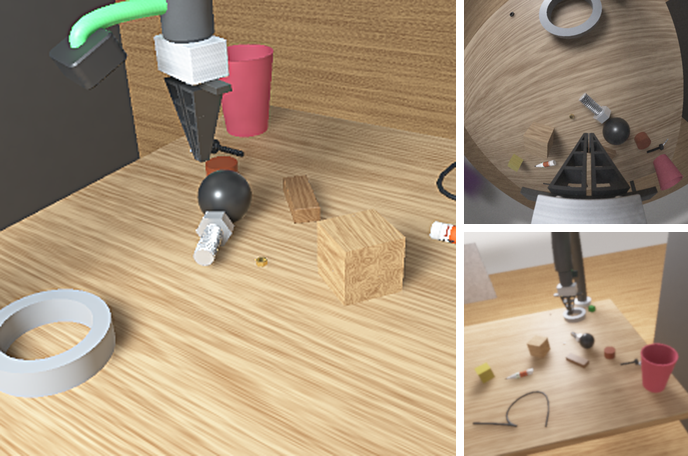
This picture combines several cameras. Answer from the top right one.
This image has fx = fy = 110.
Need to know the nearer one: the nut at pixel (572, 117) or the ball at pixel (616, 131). It looks like the ball is nearer.
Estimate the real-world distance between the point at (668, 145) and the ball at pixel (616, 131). 24 cm
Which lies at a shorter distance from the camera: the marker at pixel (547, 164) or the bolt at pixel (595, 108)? Pretty sure it's the bolt.
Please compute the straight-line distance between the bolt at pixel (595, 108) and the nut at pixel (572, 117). I get 6 cm.
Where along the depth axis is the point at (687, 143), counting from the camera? Its depth is about 102 cm.
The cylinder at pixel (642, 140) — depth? That's 22 cm.
